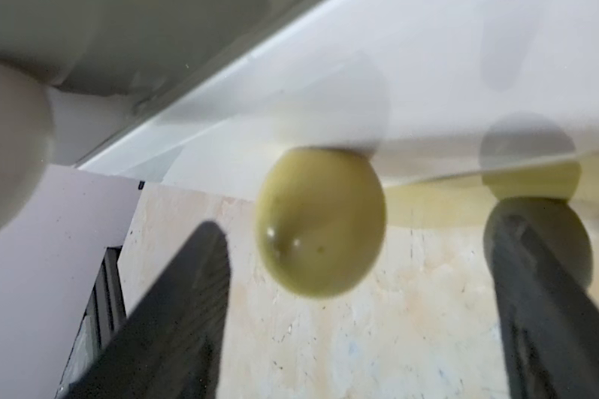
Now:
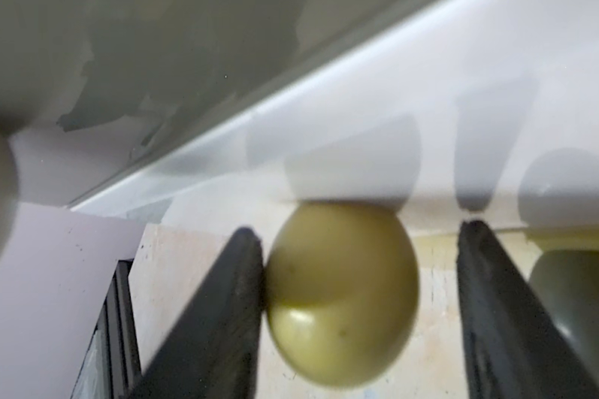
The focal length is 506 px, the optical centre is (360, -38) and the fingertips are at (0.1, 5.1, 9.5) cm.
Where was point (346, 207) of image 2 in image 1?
[325, 152]
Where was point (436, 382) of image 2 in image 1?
[415, 330]
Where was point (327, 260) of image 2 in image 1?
[308, 193]
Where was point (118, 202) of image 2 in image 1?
[126, 157]
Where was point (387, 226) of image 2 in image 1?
[360, 169]
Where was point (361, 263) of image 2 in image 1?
[337, 196]
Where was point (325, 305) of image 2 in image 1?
[306, 229]
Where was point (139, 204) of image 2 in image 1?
[145, 157]
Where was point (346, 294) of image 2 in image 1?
[324, 220]
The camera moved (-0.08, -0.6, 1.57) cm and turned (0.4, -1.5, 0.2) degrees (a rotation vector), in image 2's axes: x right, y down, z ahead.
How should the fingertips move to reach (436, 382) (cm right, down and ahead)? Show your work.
Match in image 1: (415, 330)
Lens distortion: small
Without the rotation = (415, 330) rotated by (-0.4, 1.5, -0.2) degrees = (430, 336)
Shift in y = 336 − 382 = -46 px
Pixels from centre = 336 − (-38) = 374 px
Depth = (focal length × move down − pixels from centre × move ahead) / shift = (506 × (-0.6) − 374 × 1.57) / (-46) = (-303.6 − 587.18) / (-46) = -890.78 / (-46) = 19.4 cm
Right of the camera ≈ 2.9 cm
Down from the camera ≈ 15.1 cm
From the fingertips = (right, down, depth) − fingertips = (2.9, 15.1, 19.4) − (0.1, 5.1, 9.5) = (2.8, 10.0, 9.9) cm
Would closing now pinch that exact spot? no
